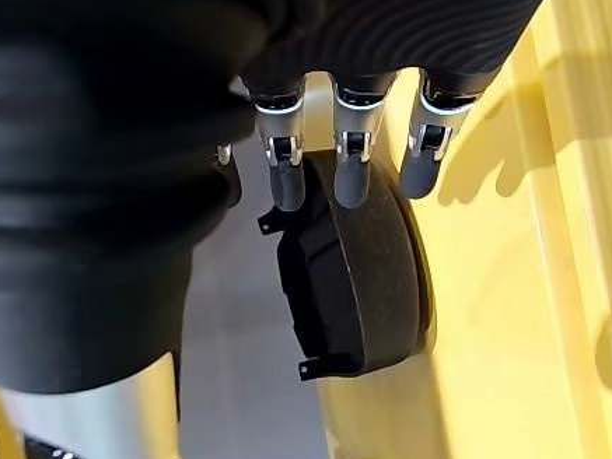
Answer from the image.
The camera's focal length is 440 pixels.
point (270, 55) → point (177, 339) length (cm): 5.5
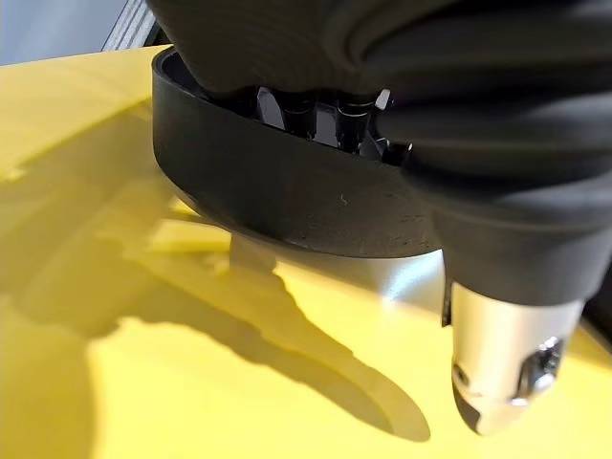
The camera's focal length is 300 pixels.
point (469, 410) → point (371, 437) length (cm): 3.5
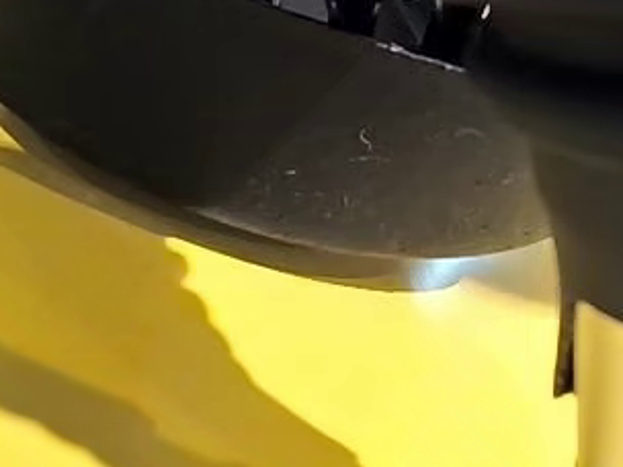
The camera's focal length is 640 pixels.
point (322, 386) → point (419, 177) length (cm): 4.4
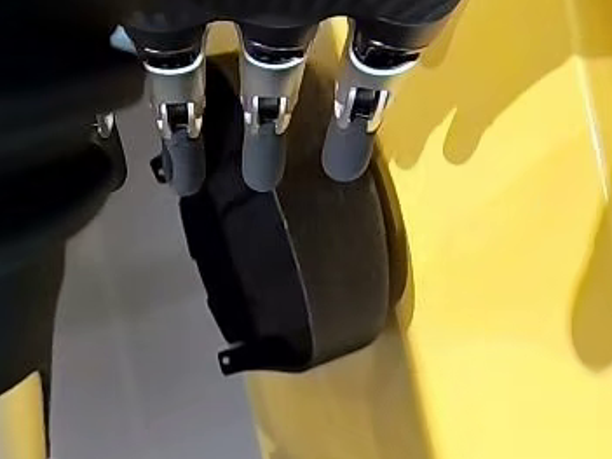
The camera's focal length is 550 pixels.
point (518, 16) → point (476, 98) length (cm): 2.5
